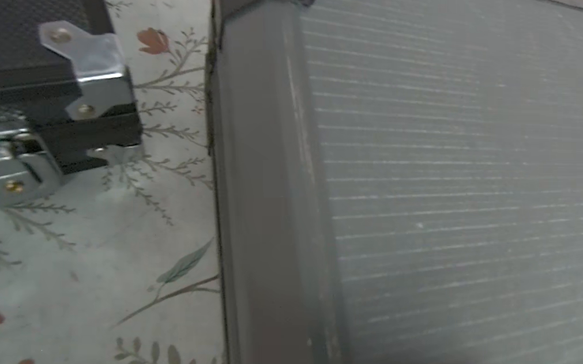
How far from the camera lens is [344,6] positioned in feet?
0.38

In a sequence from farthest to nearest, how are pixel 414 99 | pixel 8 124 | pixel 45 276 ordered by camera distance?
1. pixel 45 276
2. pixel 8 124
3. pixel 414 99

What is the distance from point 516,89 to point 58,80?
5.93 inches

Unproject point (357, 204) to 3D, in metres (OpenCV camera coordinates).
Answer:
(0.016, 0.005, 0.091)

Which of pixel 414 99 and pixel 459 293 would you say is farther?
pixel 414 99

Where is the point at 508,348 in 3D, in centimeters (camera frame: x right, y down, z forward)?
(5.3, 3.9, 8.5)

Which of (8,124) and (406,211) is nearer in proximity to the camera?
(406,211)

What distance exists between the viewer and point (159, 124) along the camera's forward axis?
0.686 feet

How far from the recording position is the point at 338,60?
0.11 metres

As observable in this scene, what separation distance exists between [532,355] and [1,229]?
0.20 m

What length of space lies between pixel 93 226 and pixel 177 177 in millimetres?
39

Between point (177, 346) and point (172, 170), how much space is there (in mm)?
77

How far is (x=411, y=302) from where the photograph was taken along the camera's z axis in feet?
0.27

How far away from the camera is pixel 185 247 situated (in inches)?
7.43

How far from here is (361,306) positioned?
80 millimetres

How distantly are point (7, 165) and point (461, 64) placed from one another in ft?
0.52

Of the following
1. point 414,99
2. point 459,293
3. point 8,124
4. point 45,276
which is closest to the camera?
point 459,293

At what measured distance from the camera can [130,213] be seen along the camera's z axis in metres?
0.19

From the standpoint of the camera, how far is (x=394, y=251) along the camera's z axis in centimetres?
8.8

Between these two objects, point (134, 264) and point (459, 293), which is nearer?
point (459, 293)

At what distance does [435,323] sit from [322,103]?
0.06 metres

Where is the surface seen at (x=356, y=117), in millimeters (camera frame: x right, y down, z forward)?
(17, -16, 102)

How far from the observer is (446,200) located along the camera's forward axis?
3.87 inches
